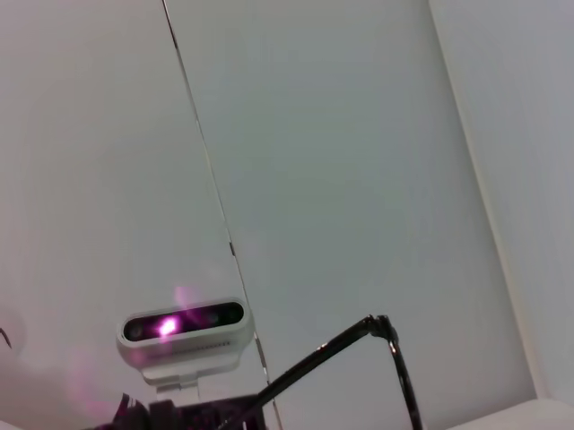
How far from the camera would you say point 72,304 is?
774 millimetres

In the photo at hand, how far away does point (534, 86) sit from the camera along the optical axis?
0.676m

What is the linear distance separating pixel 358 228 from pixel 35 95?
0.511 metres

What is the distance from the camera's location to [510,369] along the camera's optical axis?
86.1 centimetres

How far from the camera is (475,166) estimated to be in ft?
2.831

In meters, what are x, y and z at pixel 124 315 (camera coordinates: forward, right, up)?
(0.783, -0.242, -0.143)

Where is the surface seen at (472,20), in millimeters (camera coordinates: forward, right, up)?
(781, 255, 280)

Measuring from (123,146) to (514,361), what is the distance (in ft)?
2.241

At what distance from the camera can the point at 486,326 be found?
0.865 m

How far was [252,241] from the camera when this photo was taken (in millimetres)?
822

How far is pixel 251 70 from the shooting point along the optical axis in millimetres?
835

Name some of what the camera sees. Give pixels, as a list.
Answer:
- glasses (381, 327)

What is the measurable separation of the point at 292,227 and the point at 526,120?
35.6 centimetres

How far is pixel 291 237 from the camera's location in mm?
832

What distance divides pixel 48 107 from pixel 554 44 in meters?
0.667
